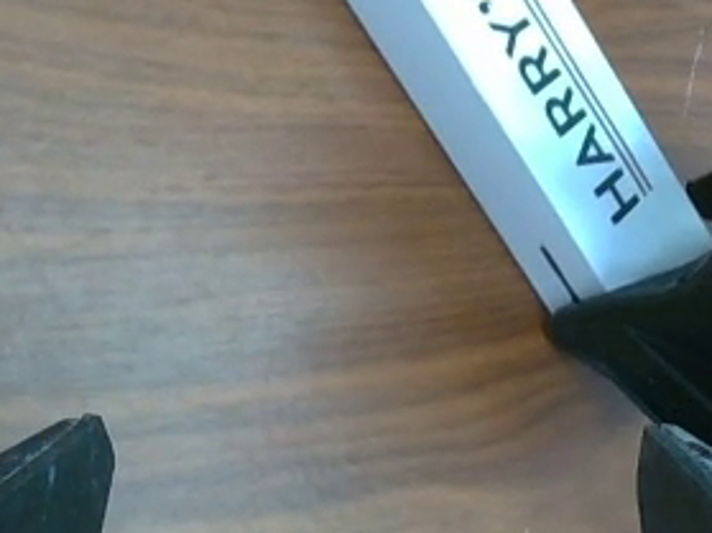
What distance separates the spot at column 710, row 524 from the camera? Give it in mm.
108 millimetres
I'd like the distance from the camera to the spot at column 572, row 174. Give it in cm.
31 centimetres
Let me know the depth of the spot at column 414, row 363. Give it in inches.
12 inches
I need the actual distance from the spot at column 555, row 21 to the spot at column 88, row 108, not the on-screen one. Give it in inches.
6 inches
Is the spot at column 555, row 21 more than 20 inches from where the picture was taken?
no
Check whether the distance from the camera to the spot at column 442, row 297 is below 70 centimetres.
yes
